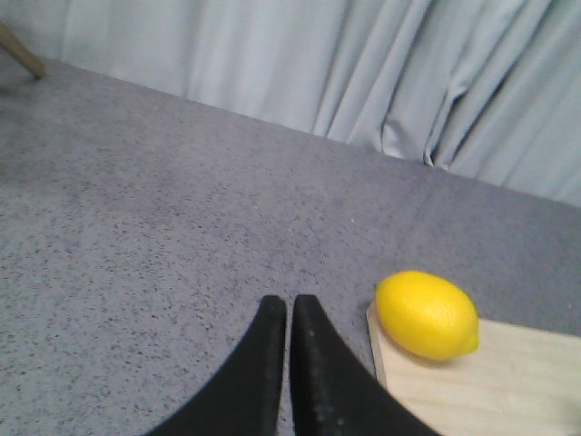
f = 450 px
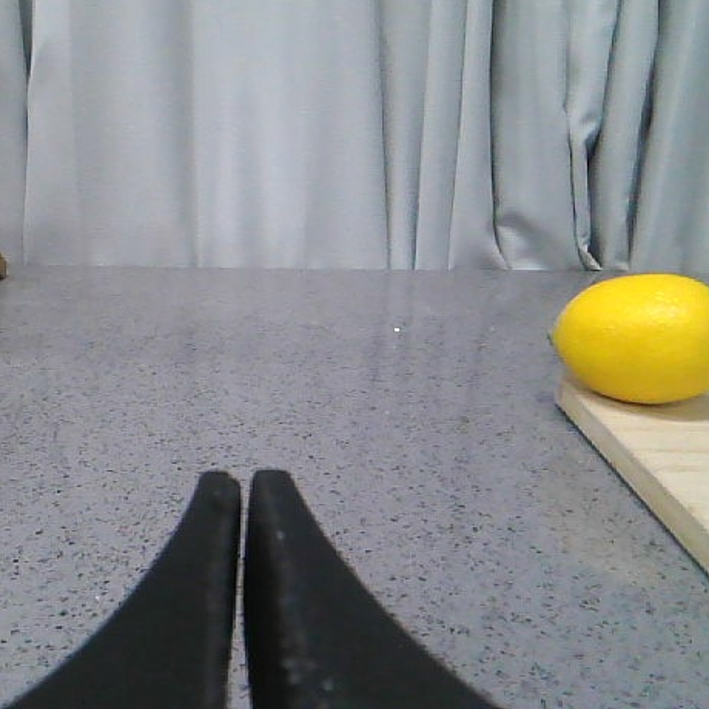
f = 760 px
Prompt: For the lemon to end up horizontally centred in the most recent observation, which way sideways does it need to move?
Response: left

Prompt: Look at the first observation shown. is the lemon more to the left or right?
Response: right

